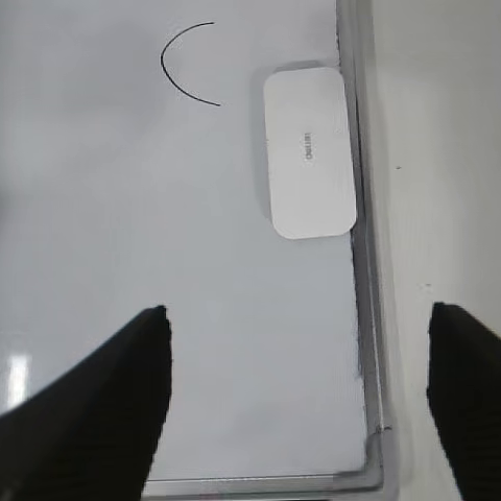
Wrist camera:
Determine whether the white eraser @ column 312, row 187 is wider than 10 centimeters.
No
